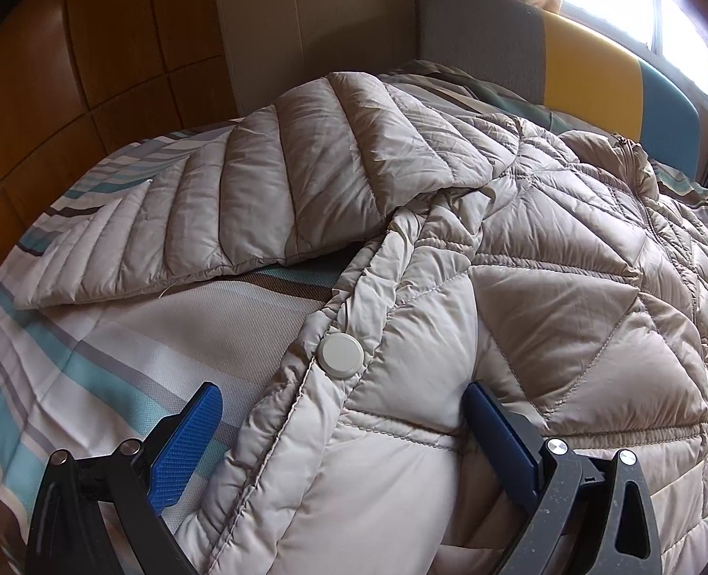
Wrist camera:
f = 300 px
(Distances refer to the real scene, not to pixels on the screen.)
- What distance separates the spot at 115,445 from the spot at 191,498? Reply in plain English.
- 0.05 m or so.
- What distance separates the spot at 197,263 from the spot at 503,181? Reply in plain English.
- 0.19 m or so.
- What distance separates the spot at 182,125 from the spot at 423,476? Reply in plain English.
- 1.40 m or so.
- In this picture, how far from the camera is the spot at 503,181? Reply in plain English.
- 0.16 m from the camera.
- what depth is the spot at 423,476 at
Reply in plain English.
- Its depth is about 0.08 m.
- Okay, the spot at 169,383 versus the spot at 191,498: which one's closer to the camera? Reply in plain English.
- The spot at 191,498, by the look of it.
